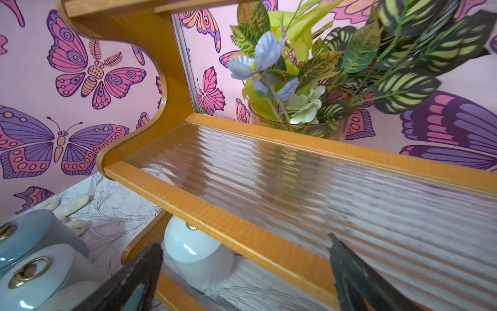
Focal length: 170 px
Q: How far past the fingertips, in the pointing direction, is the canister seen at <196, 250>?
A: around 61 mm
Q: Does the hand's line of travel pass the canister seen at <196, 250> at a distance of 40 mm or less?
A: no
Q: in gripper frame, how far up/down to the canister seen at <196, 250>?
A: down: 83 mm
